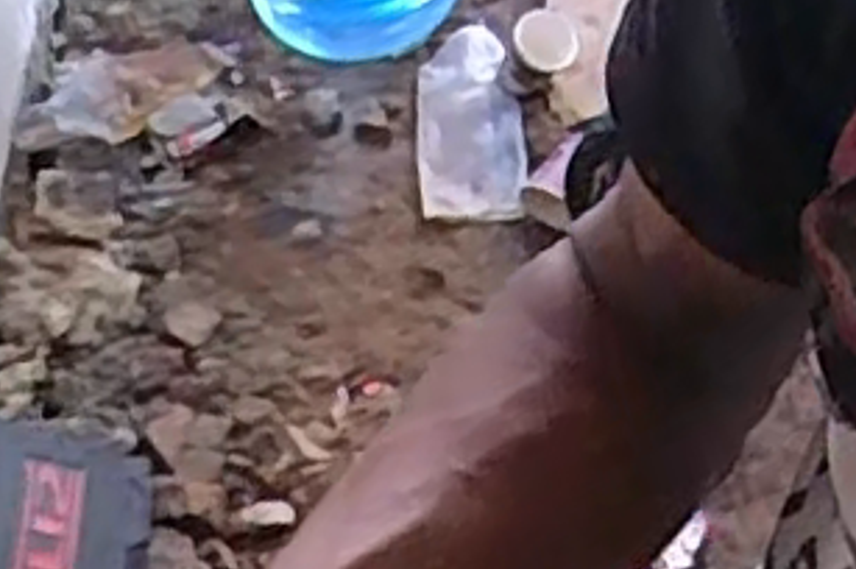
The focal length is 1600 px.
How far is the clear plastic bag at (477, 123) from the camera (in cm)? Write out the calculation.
Endpoints: (471, 24), (471, 221)
True span ≈ 22.7 cm
Span in the image = 221 - 24 = 197 px
Depth = focal length × true span / span in the image = 1600 × 22.7 / 197 = 184.4 cm
